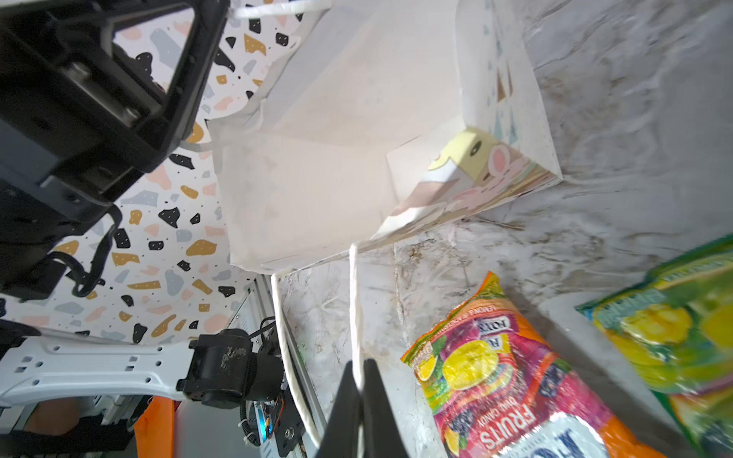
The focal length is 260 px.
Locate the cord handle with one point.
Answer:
(355,297)

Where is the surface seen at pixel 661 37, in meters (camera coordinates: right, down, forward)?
(0.313, -0.185, 0.267)

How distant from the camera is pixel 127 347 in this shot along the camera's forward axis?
33.0cm

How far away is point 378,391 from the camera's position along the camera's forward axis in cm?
7.6

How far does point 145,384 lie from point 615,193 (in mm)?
553

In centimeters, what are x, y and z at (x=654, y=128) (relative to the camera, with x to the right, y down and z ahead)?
(27.3, -8.7, 23.8)

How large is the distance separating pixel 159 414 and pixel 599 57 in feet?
3.711

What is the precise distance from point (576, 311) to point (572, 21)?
372 millimetres

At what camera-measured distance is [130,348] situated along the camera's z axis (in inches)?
13.05

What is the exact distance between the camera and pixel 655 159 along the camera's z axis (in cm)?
22.8

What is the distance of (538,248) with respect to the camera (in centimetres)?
26.0

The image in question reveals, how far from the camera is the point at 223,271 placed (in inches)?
25.47

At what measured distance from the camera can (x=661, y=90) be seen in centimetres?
24.7

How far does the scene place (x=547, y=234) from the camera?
26.0 cm

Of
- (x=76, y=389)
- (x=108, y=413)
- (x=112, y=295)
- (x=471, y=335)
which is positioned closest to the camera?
(x=471, y=335)

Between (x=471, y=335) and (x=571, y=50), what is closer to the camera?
(x=471, y=335)

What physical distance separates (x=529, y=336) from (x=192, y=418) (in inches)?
28.58

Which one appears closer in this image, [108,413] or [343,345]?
[343,345]
